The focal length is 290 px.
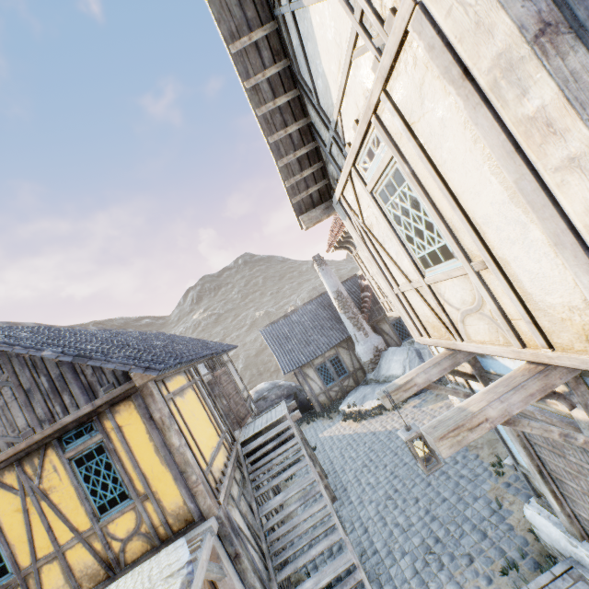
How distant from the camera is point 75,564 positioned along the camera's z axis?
17.6 ft

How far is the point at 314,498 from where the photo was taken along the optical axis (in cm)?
985

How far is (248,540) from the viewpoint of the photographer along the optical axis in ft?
20.6

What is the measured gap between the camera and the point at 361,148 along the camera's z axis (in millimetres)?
3631

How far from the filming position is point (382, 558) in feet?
21.2

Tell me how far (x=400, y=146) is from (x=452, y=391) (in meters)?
3.28

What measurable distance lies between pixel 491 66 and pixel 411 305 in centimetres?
339

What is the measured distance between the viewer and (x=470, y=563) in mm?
5398

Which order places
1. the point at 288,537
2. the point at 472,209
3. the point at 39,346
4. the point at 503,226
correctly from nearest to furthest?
the point at 503,226
the point at 472,209
the point at 39,346
the point at 288,537

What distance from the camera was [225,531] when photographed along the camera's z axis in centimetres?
572

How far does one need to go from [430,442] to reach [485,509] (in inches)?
217

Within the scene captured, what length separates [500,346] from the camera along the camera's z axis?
3.11m

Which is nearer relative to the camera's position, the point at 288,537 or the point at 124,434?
the point at 124,434

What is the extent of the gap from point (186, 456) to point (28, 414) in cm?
293

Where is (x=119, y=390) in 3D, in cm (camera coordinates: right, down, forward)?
(-331, 181, 555)

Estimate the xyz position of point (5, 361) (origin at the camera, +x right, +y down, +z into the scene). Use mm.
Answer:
(-5350, 1237, 5461)

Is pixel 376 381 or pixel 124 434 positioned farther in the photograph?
pixel 376 381

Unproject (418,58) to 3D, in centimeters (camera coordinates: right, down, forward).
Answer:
(94, -178, 222)

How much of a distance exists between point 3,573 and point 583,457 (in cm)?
912

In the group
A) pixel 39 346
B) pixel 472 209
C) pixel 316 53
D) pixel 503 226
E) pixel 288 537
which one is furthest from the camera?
pixel 288 537

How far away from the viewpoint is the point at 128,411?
5.80 metres

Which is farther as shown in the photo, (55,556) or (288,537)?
(288,537)

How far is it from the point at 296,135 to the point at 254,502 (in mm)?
8423
